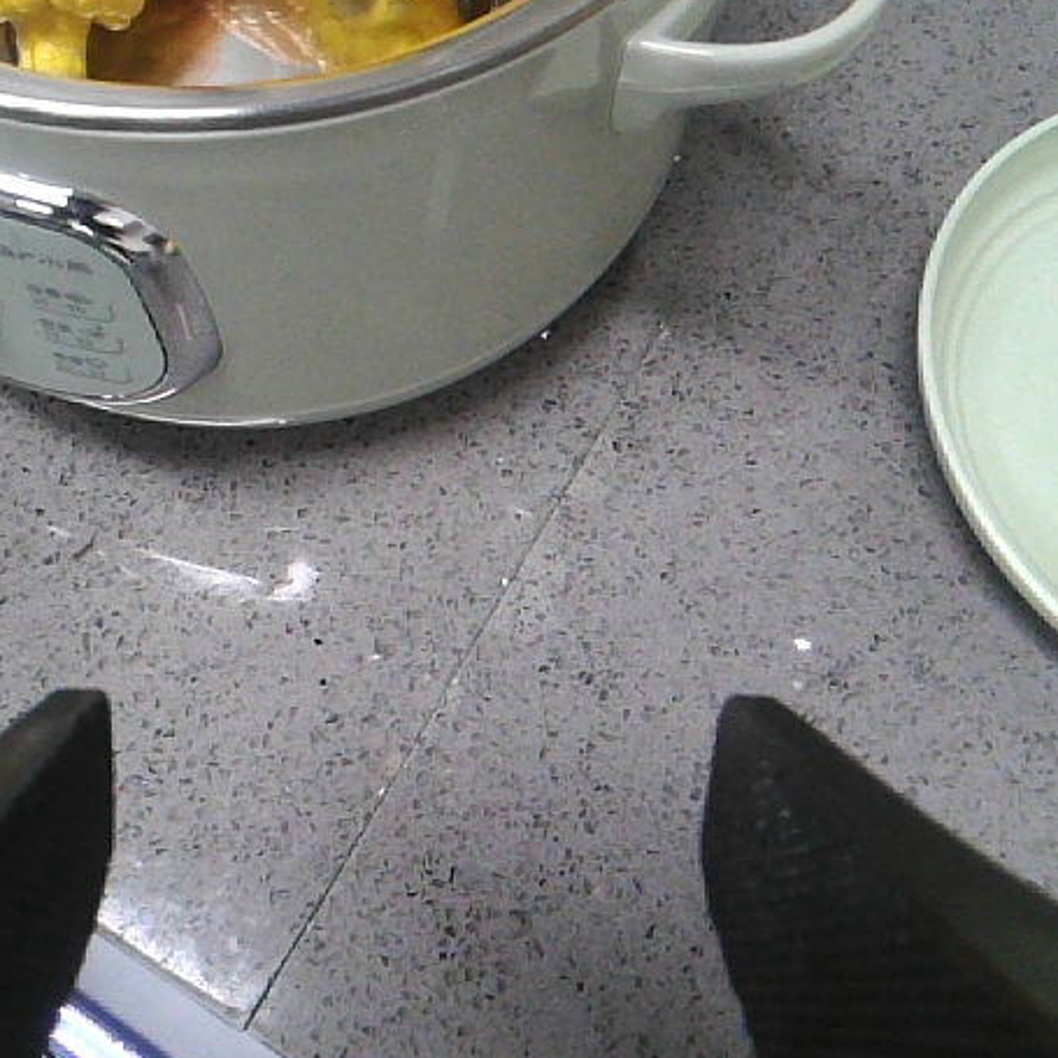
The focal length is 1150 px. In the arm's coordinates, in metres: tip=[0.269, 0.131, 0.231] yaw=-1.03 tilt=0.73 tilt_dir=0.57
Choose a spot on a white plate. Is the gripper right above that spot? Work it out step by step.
White plate: at (1042, 287)
Spot straight below the gripper: (425, 863)
Error right in the image ~ 0.180 m
Error up in the image ~ 0.165 m
Image right, in the arm's axes = (cos(yaw), sin(yaw)) = (cos(-1.03), sin(-1.03)) = (0.515, -0.857)
Image up, in the arm's axes = (-sin(yaw), cos(yaw)) = (0.857, 0.515)
Move = error right * image right + error up * image up = 0.180 * (0.515, -0.857) + 0.165 * (0.857, 0.515) = (0.234, -0.069) m
Target = tip + move = (0.269, 0.131) + (0.234, -0.069) = (0.503, 0.062) m
Distance to move = sqrt(0.234**2 + (-0.069)**2) = 0.244 m
Lined up (within 0.02 m)? 0.244 >= 0.02, so no
